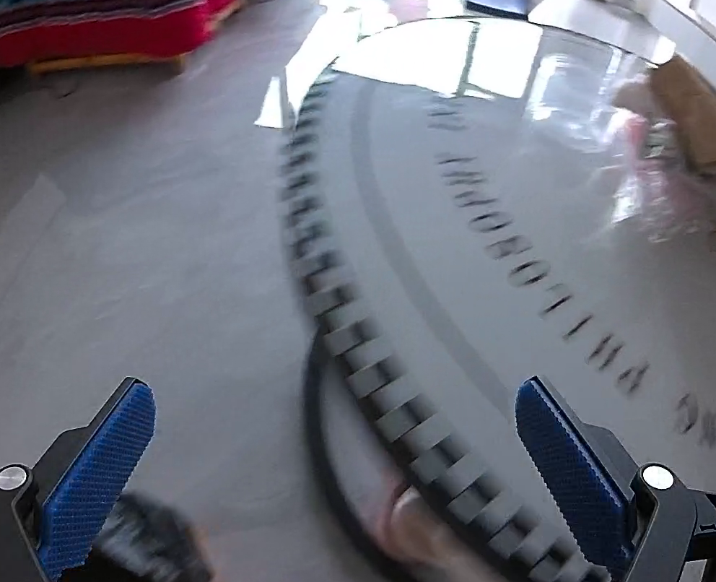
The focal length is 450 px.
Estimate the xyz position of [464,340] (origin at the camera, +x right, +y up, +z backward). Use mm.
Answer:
(53, -25, -217)

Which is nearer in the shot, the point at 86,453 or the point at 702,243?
the point at 86,453

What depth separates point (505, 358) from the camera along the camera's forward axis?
0.21 metres

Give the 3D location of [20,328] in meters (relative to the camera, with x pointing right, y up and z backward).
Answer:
(-0.612, -0.076, -0.641)

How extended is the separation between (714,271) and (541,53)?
1.177ft

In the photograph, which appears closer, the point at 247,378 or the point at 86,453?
the point at 86,453

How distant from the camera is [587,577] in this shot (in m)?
0.14

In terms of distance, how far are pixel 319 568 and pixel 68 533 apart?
523 millimetres

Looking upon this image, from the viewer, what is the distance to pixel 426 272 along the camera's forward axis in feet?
0.80

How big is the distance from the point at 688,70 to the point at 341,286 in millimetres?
310

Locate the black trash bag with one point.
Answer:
[162,560]

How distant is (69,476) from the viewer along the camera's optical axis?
0.07m

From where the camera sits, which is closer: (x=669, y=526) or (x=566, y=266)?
(x=669, y=526)

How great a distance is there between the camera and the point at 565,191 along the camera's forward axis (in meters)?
0.30

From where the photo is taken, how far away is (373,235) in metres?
0.26

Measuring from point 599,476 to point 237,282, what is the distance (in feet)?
2.37

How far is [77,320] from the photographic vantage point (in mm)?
666

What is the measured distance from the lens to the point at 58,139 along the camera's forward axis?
3.217 ft
